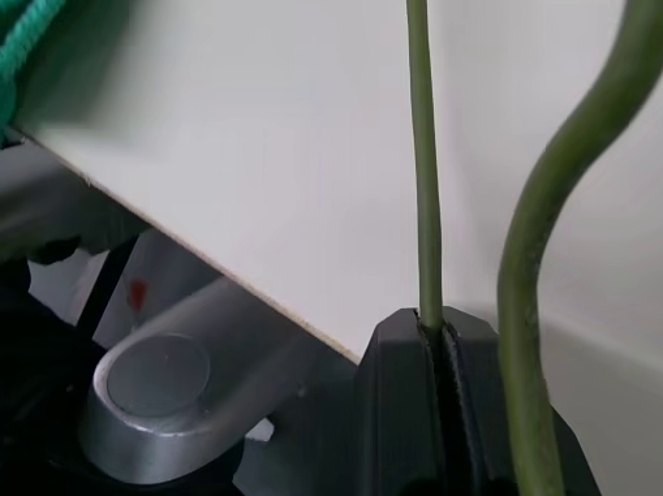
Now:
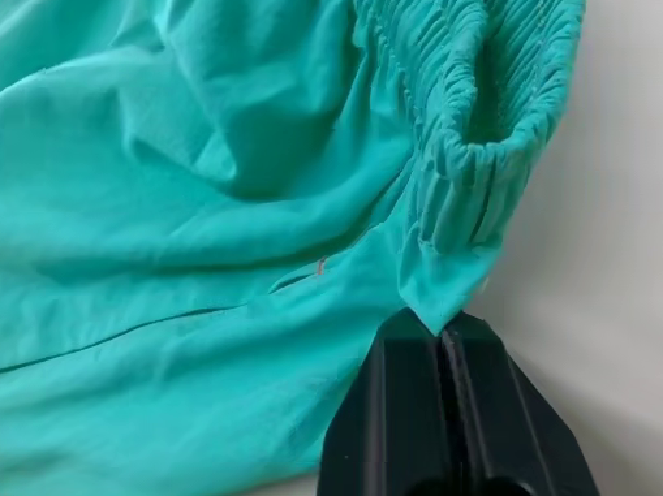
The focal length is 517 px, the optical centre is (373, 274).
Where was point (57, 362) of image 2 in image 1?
out of view
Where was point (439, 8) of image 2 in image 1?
out of view
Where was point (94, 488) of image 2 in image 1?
out of view
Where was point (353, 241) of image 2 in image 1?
out of view
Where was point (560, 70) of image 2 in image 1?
out of view
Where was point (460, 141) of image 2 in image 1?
out of view
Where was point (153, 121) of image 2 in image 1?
out of view
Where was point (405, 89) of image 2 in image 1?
out of view
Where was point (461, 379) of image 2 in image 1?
on the gripper
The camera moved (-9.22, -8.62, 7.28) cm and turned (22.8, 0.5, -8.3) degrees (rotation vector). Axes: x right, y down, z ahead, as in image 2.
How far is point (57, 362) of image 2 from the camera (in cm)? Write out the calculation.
Match in image 1: out of view, so can't triangulate
Estimated depth ≈ 12.1 cm
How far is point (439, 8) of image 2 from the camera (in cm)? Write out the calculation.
Match in image 1: out of view, so can't triangulate
Estimated depth ≈ 8.9 cm
